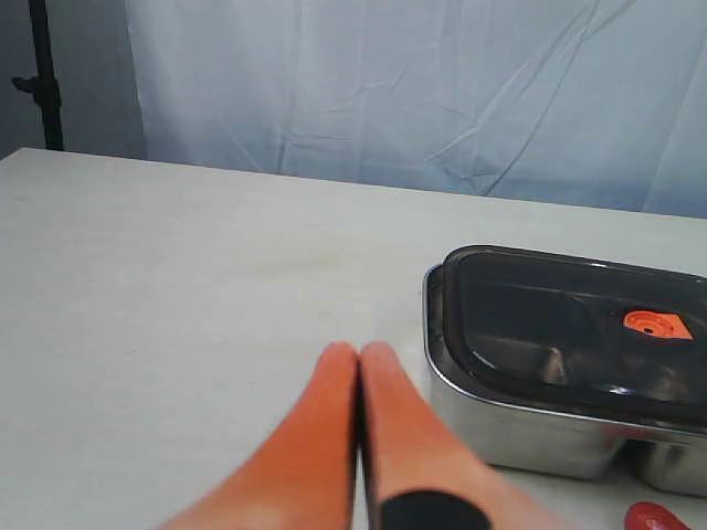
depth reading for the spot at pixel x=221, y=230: 22 inches
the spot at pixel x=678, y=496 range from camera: 13 inches
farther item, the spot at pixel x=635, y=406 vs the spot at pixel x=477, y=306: the spot at pixel x=477, y=306
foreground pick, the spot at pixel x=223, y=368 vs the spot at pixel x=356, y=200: the spot at pixel x=223, y=368
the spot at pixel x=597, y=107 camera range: 27 inches
